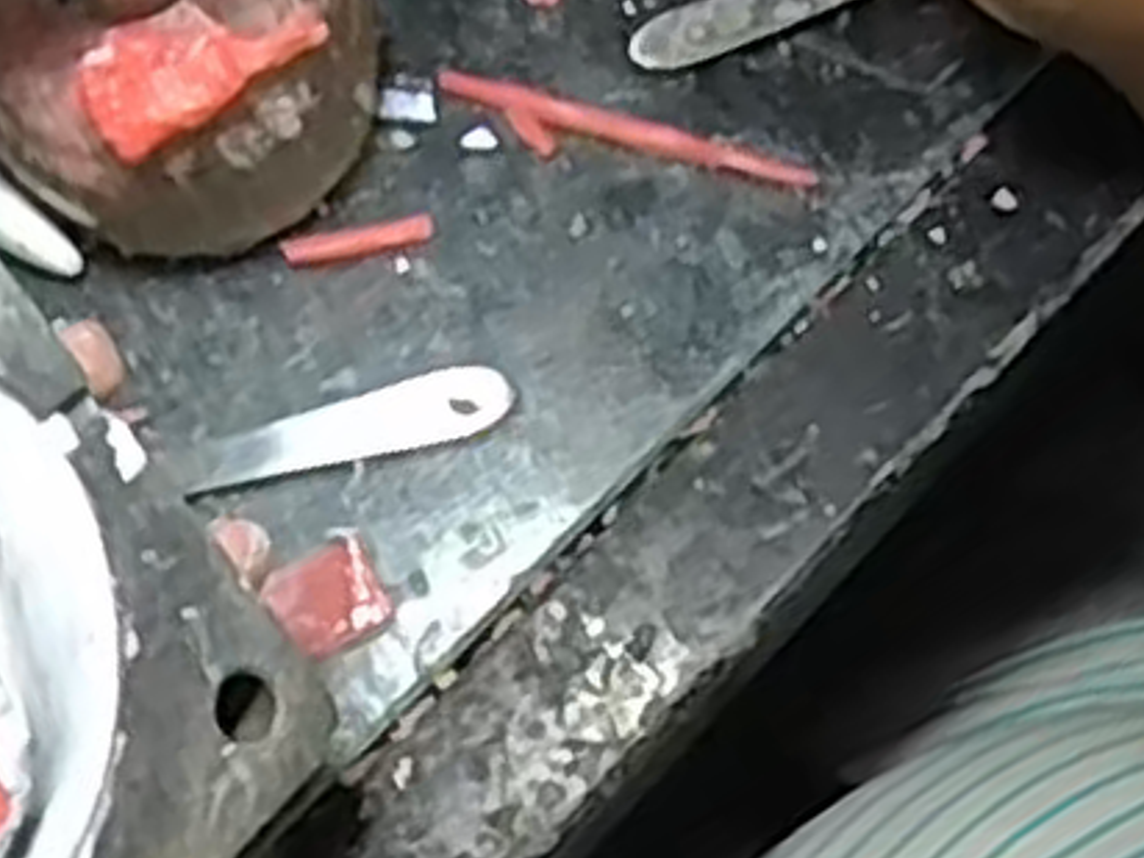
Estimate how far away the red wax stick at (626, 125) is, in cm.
35.0
